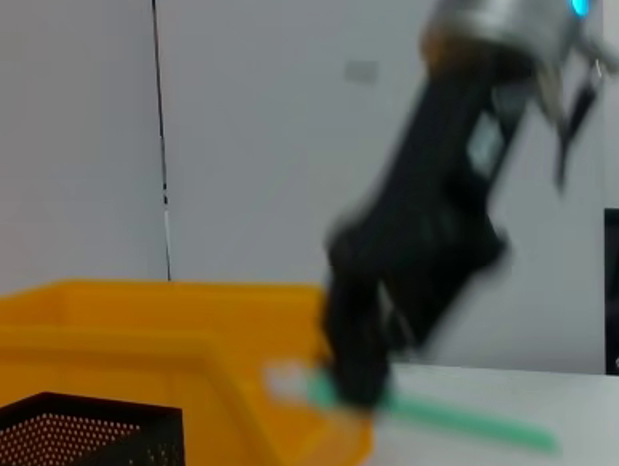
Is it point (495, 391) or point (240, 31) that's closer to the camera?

Point (495, 391)

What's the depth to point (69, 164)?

0.785 m

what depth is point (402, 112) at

0.849 m

